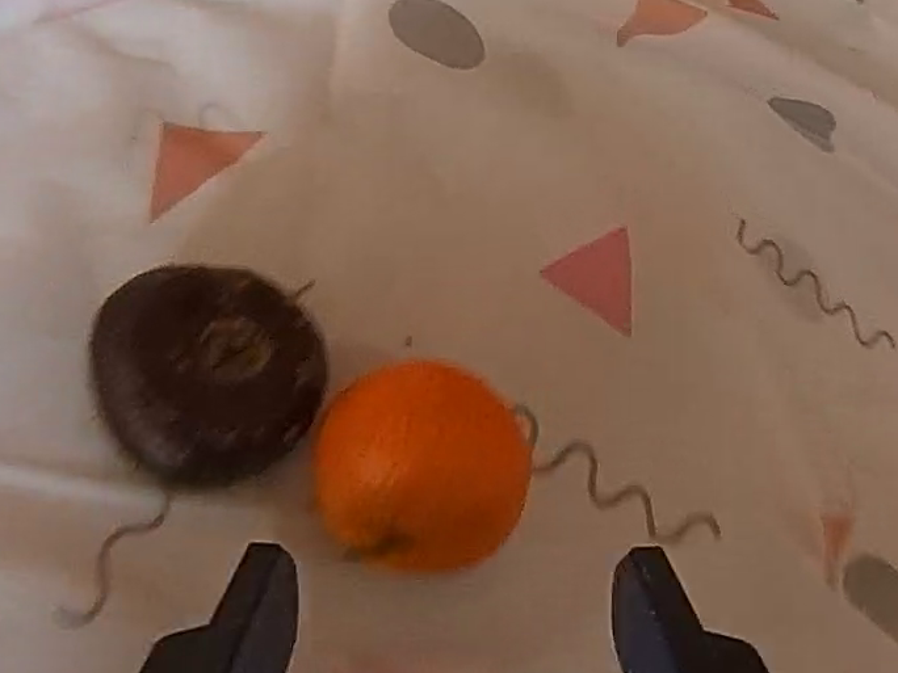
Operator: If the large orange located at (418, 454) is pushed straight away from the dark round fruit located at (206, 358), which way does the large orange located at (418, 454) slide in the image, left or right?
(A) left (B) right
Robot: (B)
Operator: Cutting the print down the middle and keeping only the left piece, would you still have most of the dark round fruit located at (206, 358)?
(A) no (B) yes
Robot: (B)
